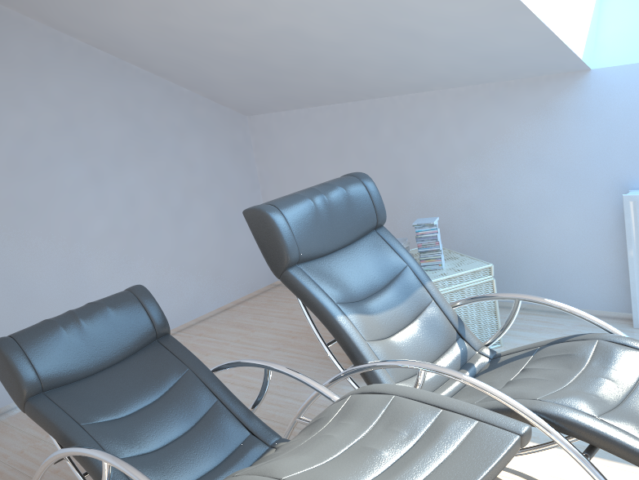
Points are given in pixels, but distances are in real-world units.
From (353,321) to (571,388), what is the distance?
878 millimetres

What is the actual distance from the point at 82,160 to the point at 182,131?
905 millimetres

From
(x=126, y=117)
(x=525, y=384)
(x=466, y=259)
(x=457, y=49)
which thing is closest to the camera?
(x=525, y=384)

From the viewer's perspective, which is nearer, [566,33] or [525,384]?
[525,384]

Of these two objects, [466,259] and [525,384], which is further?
[466,259]

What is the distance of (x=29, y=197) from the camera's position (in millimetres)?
4669

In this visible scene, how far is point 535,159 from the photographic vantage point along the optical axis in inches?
178

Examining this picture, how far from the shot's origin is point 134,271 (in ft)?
17.3

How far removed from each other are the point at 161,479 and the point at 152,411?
1.08 feet

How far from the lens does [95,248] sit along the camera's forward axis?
16.5 feet

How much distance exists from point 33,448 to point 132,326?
141 cm

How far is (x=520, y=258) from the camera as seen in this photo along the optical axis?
4.78 m

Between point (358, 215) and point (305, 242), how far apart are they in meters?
0.39

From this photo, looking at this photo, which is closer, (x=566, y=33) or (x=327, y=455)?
(x=327, y=455)

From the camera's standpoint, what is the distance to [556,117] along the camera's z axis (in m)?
4.36

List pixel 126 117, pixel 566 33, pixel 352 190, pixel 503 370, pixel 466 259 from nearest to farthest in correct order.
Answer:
pixel 503 370 → pixel 352 190 → pixel 566 33 → pixel 466 259 → pixel 126 117

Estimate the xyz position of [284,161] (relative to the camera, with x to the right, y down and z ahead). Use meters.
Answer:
(-0.29, -0.65, 5.93)

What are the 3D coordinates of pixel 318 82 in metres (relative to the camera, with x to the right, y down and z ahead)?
(-0.01, -1.09, 5.01)

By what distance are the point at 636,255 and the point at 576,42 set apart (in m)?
1.24

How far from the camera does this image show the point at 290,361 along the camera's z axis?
465cm

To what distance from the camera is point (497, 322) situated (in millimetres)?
4301

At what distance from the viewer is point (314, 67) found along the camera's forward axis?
15.6 feet

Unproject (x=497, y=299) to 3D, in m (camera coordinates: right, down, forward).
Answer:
(0.79, 0.26, 3.25)
